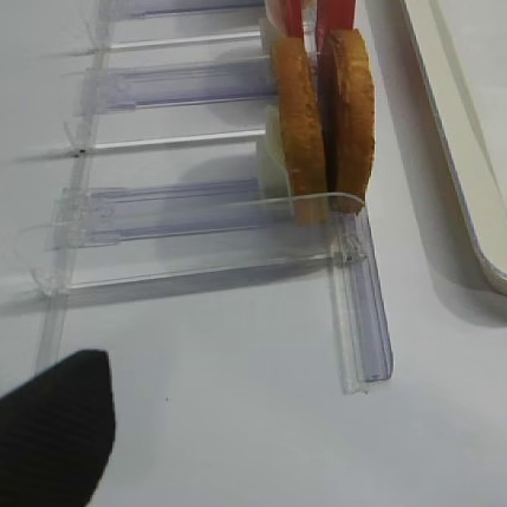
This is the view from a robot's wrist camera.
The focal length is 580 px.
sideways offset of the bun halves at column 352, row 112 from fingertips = Right 0.014 meters.
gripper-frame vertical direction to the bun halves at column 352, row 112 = Up.
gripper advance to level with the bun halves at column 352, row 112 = 0.171 meters.
